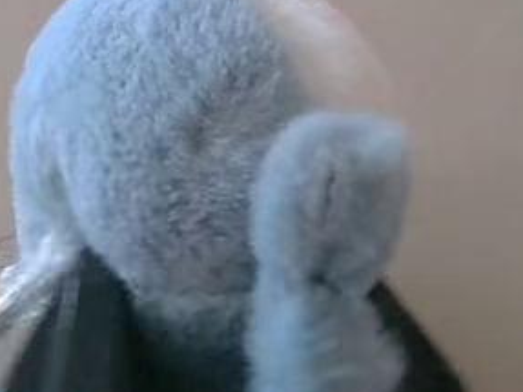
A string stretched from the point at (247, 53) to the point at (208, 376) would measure 0.044 m.
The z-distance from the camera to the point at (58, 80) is 0.102 m.
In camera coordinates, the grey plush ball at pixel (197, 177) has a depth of 0.094 m.
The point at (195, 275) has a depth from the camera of 0.096 m.
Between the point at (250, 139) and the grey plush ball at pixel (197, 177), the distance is 0.009 m.
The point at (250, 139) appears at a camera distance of 0.092 m.
